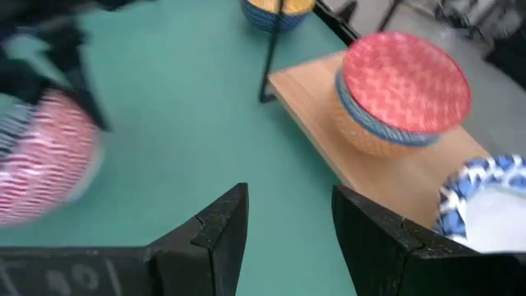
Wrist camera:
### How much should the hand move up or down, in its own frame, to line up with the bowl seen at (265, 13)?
Move 10.8 centimeters up.

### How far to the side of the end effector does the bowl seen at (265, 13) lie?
My estimate is 1.0 centimeters left.

